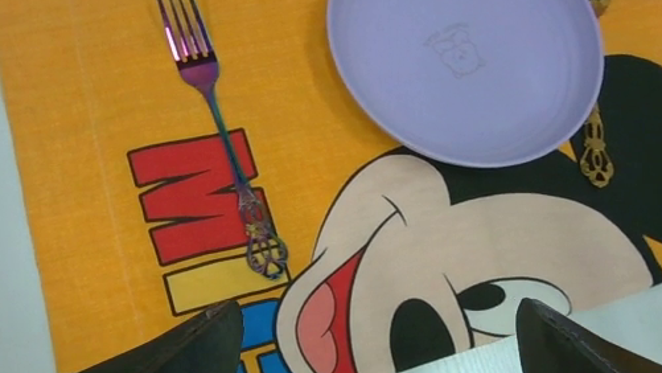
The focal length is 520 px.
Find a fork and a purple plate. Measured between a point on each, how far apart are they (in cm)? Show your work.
Fork: pixel (186, 35), depth: about 34.5 cm
Purple plate: pixel (465, 41), depth: about 37.8 cm
Offset in the image plane: about 19.4 cm
Depth offset = 37.8 - 34.5 = 3.3 cm
Total distance = sqrt(offset in the image plane^2 + depth offset^2) = sqrt(19.4^2 + 3.3^2) = 19.7 cm
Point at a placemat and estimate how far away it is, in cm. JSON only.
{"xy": [418, 253], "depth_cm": 33.9}
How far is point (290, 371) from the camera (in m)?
0.309
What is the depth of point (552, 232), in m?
0.359
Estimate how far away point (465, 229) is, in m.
0.348
